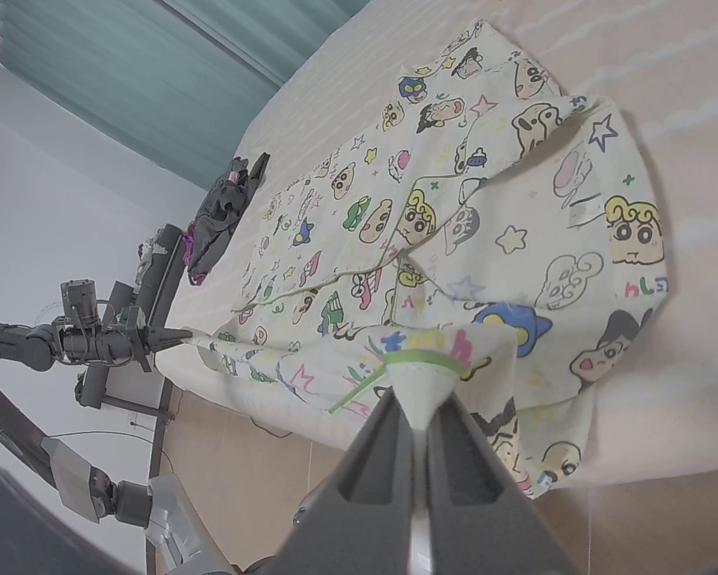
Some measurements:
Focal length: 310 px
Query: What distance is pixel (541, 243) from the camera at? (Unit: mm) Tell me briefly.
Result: The camera is 184 mm from pixel (541, 243).
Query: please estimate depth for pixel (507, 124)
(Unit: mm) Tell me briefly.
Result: About 197 mm from the camera.
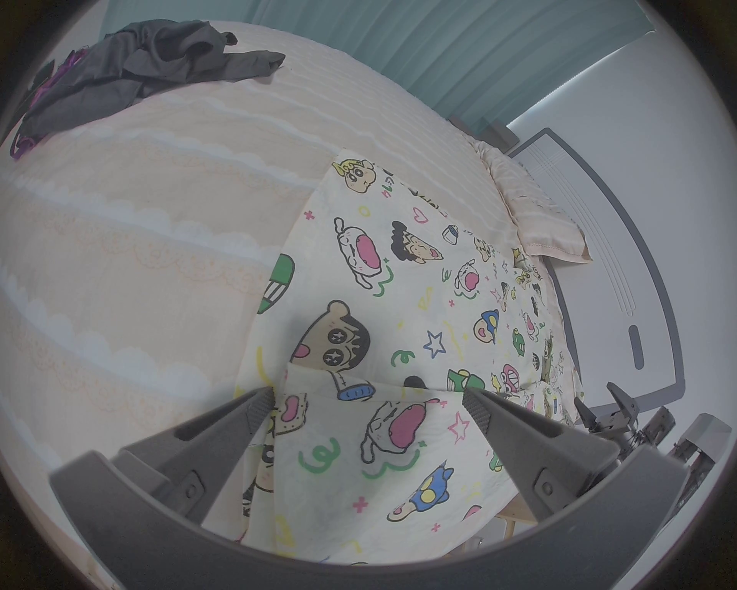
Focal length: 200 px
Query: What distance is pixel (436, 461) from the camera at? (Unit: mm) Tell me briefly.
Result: The camera is 102 mm from pixel (436, 461).
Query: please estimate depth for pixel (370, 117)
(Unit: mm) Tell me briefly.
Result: About 271 mm from the camera.
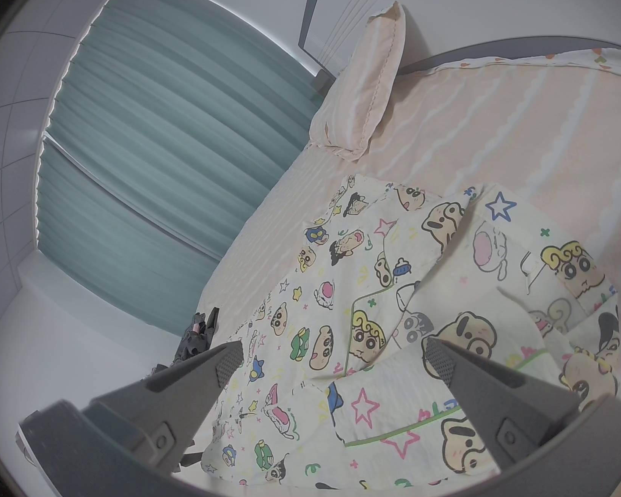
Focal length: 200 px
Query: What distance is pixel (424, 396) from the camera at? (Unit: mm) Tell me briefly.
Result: The camera is 94 mm from pixel (424, 396).
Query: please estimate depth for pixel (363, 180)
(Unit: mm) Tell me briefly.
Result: About 294 mm from the camera.
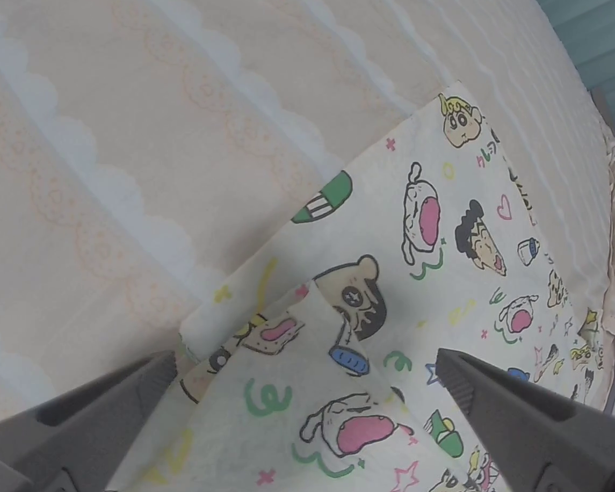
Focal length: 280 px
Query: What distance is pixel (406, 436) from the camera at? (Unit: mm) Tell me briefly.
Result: The camera is 125 mm from pixel (406, 436).
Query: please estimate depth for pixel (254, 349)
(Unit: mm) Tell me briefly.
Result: About 101 mm from the camera.
